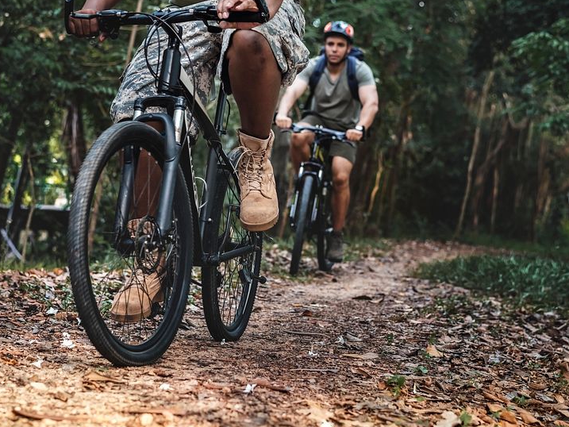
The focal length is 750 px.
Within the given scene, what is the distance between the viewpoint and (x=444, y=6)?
1484 centimetres

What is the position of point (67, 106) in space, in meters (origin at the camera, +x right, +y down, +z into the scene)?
(-2.77, -1.36, 9.42)

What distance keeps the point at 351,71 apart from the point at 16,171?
5932 mm

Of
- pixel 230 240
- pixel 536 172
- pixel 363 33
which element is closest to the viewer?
pixel 230 240

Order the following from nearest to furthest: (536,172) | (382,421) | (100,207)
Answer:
1. (382,421)
2. (100,207)
3. (536,172)

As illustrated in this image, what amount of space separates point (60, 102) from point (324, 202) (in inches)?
162

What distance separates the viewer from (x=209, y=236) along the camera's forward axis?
299cm

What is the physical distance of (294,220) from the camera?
666cm

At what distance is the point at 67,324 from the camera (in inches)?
129

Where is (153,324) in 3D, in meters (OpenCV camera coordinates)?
(-0.48, 0.40, 2.73)

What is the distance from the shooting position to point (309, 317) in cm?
431

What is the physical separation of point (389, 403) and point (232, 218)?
46.5 inches

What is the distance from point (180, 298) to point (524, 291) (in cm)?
396

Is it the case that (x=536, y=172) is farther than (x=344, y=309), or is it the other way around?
(x=536, y=172)

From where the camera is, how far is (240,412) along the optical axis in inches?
84.9

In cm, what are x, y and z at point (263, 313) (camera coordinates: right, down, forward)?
(-13, 58, 436)

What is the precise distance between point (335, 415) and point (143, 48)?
1479mm

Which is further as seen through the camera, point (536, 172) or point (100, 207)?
point (536, 172)

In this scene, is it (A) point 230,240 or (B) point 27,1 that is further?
(B) point 27,1

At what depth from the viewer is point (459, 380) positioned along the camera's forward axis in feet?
9.58

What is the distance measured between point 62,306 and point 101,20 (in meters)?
1.76

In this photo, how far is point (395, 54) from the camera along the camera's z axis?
39.1ft

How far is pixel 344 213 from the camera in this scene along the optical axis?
7.21 meters
